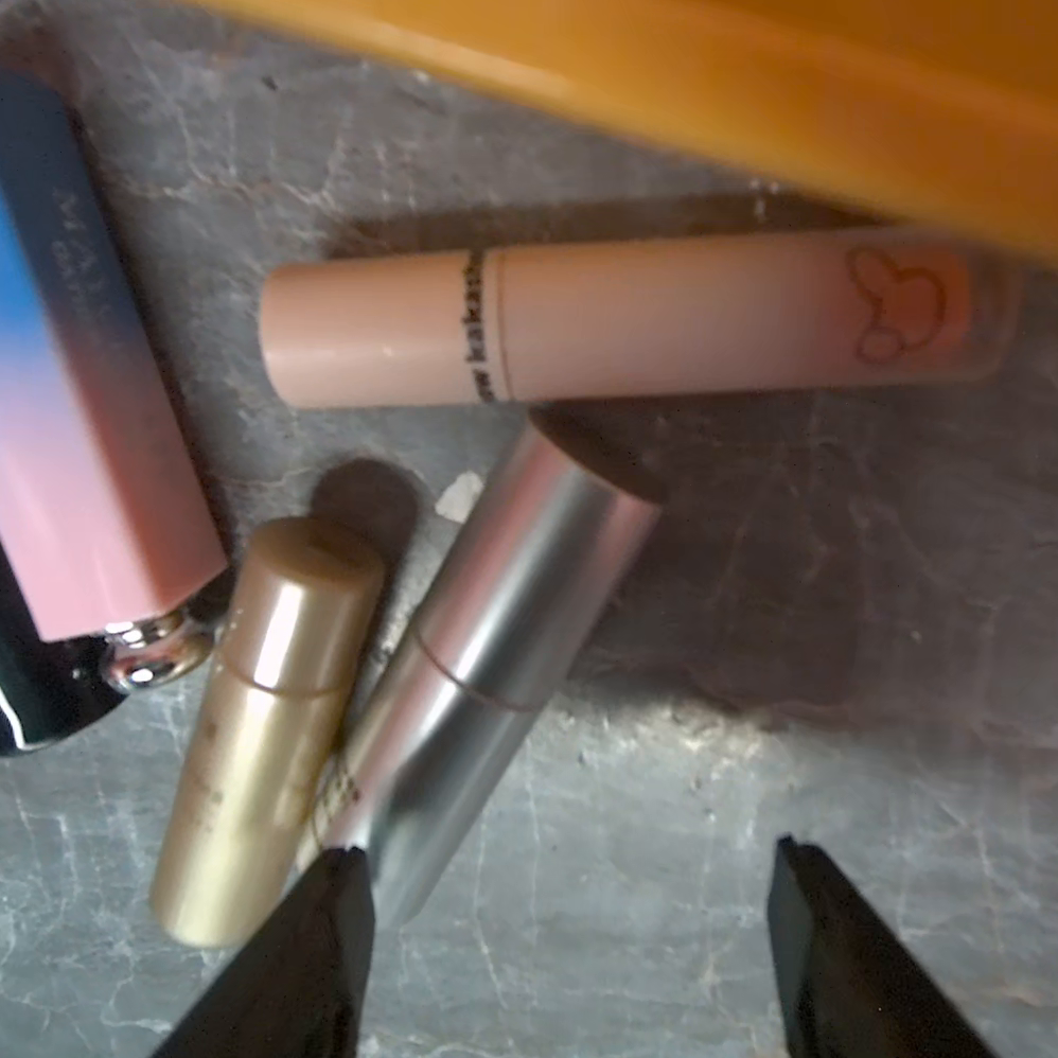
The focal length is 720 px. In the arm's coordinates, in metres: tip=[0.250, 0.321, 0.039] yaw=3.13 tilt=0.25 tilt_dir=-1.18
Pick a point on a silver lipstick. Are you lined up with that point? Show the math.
Silver lipstick: pixel (494, 656)
Going straight down, the gripper lands at: (583, 765)
Gap right in the picture ~ -0.011 m
Gap up in the picture ~ 0.027 m
Picture right, in the arm's axes = (cos(yaw), sin(yaw)) = (cos(3.13), sin(3.13)) = (-1.000, 0.012)
Picture up, in the arm's axes = (-sin(yaw), cos(yaw)) = (-0.012, -1.000)
Move = gap right * picture right + gap up * picture up = -0.011 * (-1.000, 0.012) + 0.027 * (-0.012, -1.000) = (0.011, -0.027) m
New position = tip + move = (0.250, 0.321) + (0.011, -0.027) = (0.261, 0.294) m
Length of the move = sqrt(0.011**2 + (-0.027)**2) = 0.029 m
Lined up (within 0.02 m)? 0.029 >= 0.02, so no
